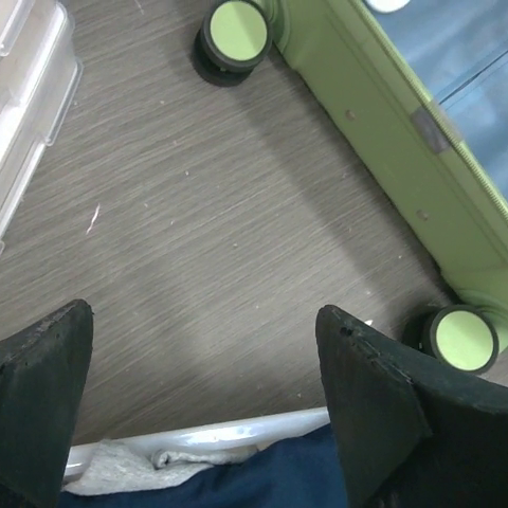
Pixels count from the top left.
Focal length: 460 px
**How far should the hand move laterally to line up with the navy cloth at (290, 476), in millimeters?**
right 44 millimeters

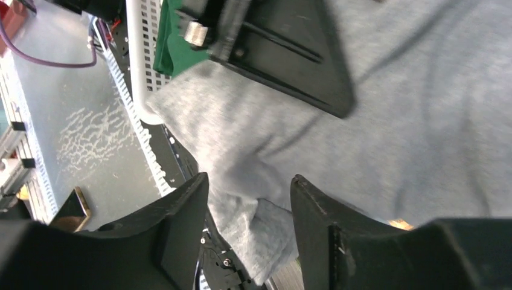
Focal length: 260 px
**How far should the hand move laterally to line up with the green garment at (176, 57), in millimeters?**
left 92 millimeters

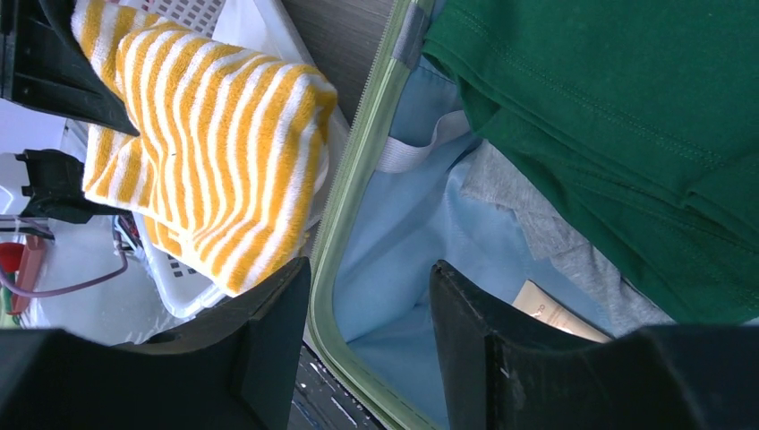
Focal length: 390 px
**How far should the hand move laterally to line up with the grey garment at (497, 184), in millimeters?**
right 84 millimeters

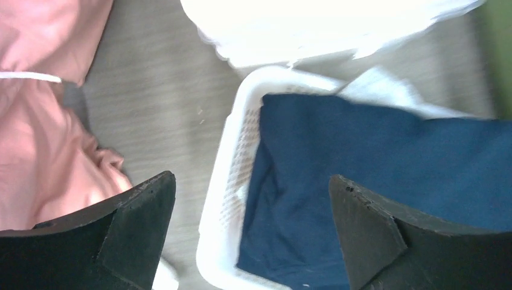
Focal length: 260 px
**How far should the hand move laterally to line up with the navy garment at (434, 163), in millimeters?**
right 163 millimeters

